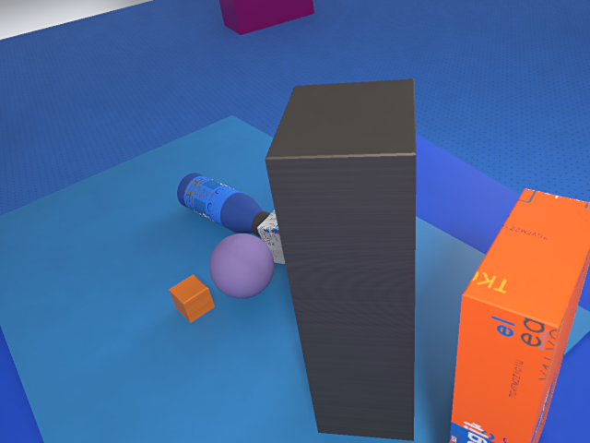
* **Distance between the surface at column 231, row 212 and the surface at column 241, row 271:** 12.0 cm
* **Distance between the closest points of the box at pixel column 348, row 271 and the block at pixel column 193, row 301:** 13.3 cm
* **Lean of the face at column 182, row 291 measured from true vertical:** 90 deg
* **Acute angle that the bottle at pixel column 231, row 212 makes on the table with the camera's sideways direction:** 42 deg
